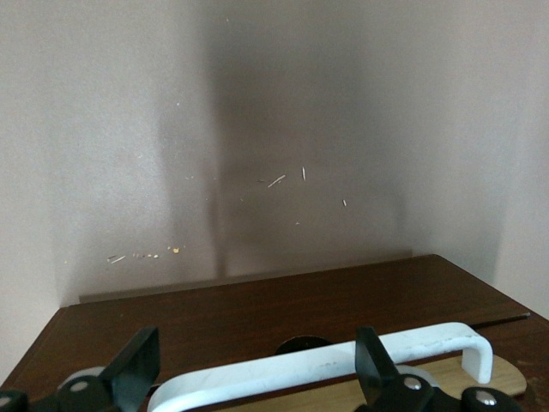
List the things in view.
White handle, dark brown wooden surface, light wooden piece, scuffed grey wall, black gripper parts

I want to know how far the handle near (343, 368) is from the camera.
Around 14.6 centimeters.

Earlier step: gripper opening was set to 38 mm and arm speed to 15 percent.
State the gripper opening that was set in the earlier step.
38 mm

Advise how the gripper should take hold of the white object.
Close the fingers around its long straight middle

If I'm looking through this camera, how far away is the surface at (391, 142)?
The depth is 28.9 centimeters.

Say the depth of the surface at (194, 96).
It's 24.4 centimeters away.

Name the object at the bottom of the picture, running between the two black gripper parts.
A white bar handle

